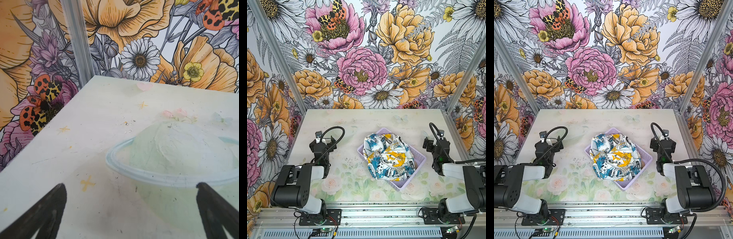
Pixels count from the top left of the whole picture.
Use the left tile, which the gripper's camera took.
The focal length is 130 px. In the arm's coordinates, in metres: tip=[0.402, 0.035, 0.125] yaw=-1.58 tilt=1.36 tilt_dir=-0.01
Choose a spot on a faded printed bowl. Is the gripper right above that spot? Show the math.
Faded printed bowl: at (179, 159)
Going straight down, the gripper lands at: (131, 237)
Gap right in the picture ≈ 0.089 m
Gap up in the picture ≈ 0.101 m
Picture right, in the arm's axes = (cos(yaw), sin(yaw)) = (cos(-1.58), sin(-1.58)) = (-0.009, -1.000)
Picture up, in the arm's axes = (-sin(yaw), cos(yaw)) = (1.000, -0.009)
Move = gap right * picture right + gap up * picture up = 0.089 * (-0.009, -1.000) + 0.101 * (1.000, -0.009) = (0.100, -0.090) m
Target = tip + move = (0.402, 0.035) + (0.100, -0.090) = (0.502, -0.055) m
Distance to move = sqrt(0.100^2 + (-0.090)^2) = 0.135 m
Lined up (within 0.02 m)? 0.135 >= 0.02, so no
